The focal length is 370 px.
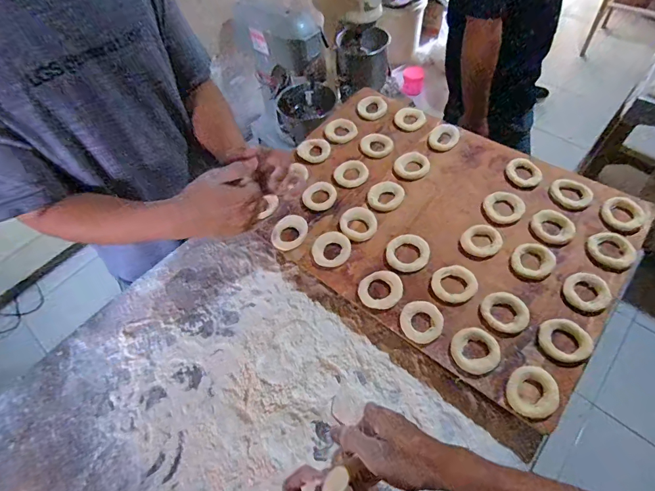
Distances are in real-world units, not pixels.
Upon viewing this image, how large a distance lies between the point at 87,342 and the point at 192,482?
28.3cm

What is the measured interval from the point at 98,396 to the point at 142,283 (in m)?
0.185

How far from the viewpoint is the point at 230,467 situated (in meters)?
0.491

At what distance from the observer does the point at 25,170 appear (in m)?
0.521

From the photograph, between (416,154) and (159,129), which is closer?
(159,129)

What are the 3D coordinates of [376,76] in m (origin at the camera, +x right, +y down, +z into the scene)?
(0.268, -0.901, 1.980)

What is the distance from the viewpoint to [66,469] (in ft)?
1.703

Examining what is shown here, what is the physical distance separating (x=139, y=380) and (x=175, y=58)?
53.2 centimetres

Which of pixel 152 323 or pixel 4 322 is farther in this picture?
pixel 4 322

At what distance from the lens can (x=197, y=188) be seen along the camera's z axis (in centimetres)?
52.3

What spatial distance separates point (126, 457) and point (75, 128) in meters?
0.461

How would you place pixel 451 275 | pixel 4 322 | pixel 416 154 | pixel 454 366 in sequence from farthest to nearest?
pixel 4 322, pixel 416 154, pixel 451 275, pixel 454 366

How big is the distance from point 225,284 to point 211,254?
69 mm

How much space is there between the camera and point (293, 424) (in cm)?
51.4

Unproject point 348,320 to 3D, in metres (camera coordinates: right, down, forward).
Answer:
(0.035, 0.118, 0.587)

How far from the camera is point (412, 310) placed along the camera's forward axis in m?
0.537

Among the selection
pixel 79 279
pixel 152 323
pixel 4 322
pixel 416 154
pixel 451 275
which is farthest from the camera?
pixel 79 279

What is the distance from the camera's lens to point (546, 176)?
64.0cm

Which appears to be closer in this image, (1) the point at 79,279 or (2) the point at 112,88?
(2) the point at 112,88

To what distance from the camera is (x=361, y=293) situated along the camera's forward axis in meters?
0.569

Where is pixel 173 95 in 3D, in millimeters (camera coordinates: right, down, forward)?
(-260, -255, 649)

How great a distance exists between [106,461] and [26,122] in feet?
1.515

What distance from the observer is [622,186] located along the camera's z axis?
157.8 cm
